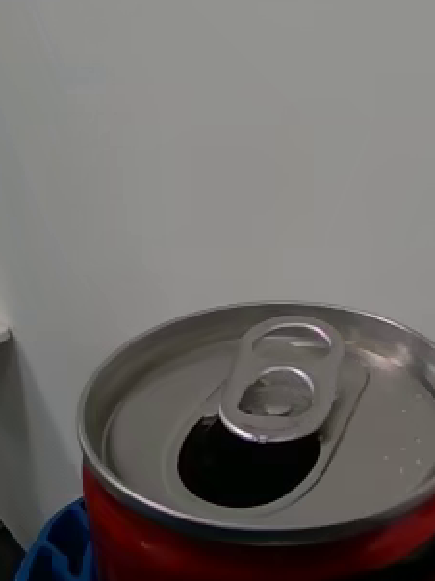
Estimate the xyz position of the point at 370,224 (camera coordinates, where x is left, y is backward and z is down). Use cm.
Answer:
(-11.0, -53.8, -4.8)

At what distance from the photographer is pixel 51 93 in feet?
3.230

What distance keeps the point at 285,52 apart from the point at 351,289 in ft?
0.612

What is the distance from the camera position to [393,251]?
527 mm

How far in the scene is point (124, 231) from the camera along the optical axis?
3.048 feet

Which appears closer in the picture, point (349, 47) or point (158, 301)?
point (349, 47)

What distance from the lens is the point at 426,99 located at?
1.488ft

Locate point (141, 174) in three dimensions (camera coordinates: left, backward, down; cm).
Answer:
(8.3, -83.7, -12.9)

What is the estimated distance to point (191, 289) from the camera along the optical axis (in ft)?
2.697

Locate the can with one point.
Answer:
(280, 576)

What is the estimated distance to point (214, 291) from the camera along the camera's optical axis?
77.9cm

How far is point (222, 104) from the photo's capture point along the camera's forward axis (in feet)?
2.140

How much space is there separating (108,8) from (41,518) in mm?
1598

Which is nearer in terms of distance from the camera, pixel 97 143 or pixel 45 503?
pixel 97 143

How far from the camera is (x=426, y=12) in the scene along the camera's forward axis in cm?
43.1

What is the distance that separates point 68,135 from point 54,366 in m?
0.555

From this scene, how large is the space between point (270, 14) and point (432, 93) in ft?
0.544
